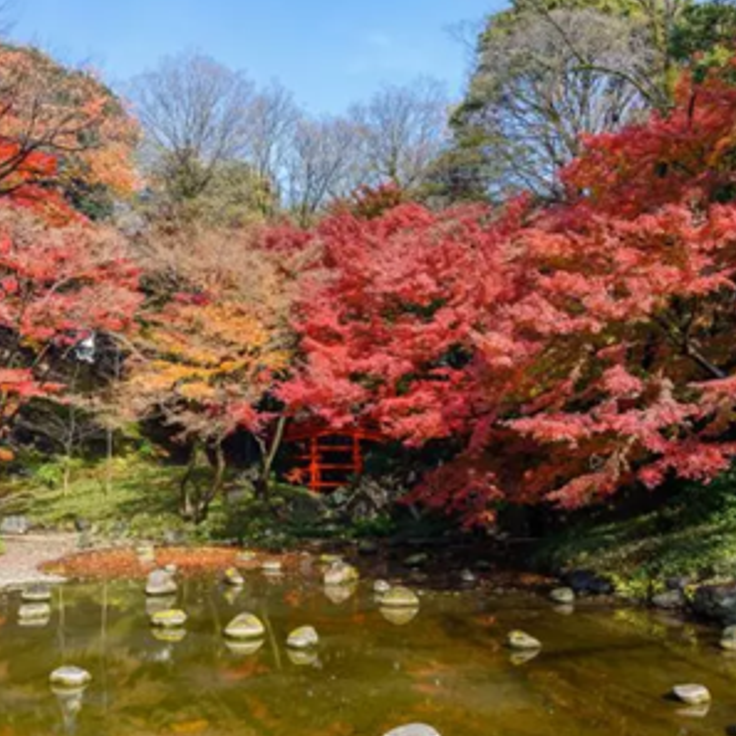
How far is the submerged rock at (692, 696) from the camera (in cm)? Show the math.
Opposite edges: (668, 694), (711, 694)
True span ~ 37.8 cm
Span in pixels = 711 - 668 = 43 px
Focal length ~ 810 px
Distance from the camera = focal length * true span / span in pixels = 810 * 37.8 / 43 = 712.0 cm
